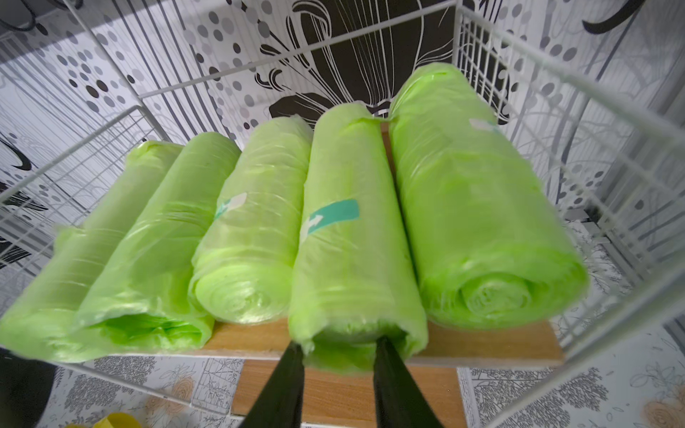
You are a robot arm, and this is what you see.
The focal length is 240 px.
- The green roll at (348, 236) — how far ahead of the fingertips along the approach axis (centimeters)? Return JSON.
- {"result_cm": 0.9}
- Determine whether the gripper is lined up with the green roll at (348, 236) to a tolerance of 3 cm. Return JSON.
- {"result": false}
